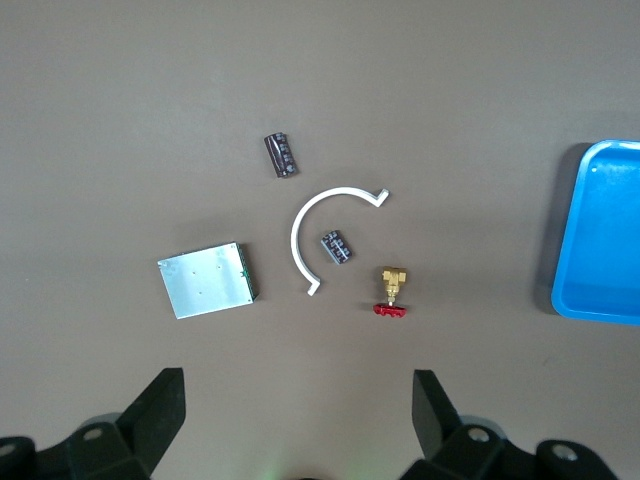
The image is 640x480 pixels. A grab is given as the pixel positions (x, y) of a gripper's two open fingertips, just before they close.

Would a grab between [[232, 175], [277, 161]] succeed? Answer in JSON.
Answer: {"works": false, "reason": "finger_hits_object"}

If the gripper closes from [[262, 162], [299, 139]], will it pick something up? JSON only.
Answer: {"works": true}

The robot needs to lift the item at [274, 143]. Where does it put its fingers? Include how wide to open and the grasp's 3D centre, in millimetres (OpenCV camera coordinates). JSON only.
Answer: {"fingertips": [[266, 160], [297, 149]], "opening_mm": 51, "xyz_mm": [-62, -135, 587]}

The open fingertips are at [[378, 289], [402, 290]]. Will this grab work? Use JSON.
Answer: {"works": true}

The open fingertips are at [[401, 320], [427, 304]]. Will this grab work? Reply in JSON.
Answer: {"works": false, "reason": "misses"}

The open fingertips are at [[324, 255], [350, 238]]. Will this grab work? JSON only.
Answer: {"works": true}

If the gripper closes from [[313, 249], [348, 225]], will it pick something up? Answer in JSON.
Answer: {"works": true}

